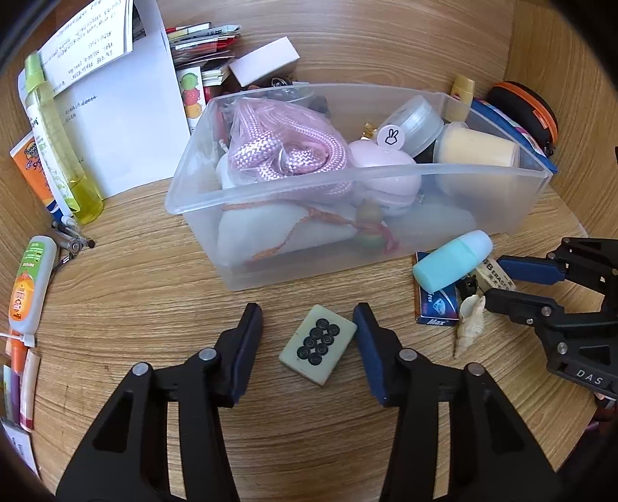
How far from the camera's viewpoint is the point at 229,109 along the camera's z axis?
7.04 inches

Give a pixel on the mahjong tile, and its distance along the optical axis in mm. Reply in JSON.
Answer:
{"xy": [318, 350], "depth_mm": 104}

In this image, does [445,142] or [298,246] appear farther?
[445,142]

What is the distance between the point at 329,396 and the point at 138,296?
13.6 centimetres

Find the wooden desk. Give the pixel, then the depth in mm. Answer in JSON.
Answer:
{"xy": [155, 294], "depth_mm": 133}

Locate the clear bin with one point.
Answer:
(359, 182)

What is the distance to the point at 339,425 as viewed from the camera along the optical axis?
0.295 ft

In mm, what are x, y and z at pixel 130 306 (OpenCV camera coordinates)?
(-122, 39, 125)

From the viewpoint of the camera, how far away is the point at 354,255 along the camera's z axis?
0.133 m

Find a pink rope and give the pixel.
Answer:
(286, 151)

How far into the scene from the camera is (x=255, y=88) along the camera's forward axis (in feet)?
0.668

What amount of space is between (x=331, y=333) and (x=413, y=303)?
0.188 ft

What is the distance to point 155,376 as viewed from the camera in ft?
0.209

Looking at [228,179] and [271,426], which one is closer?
[271,426]

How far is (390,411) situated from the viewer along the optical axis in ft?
0.304

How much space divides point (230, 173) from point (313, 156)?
44 mm

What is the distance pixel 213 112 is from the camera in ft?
0.512

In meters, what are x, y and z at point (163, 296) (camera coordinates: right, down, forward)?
(-0.095, 0.031, 0.132)

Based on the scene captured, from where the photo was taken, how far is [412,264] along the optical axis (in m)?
0.148

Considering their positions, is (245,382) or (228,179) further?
(228,179)

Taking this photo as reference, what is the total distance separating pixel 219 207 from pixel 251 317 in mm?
52
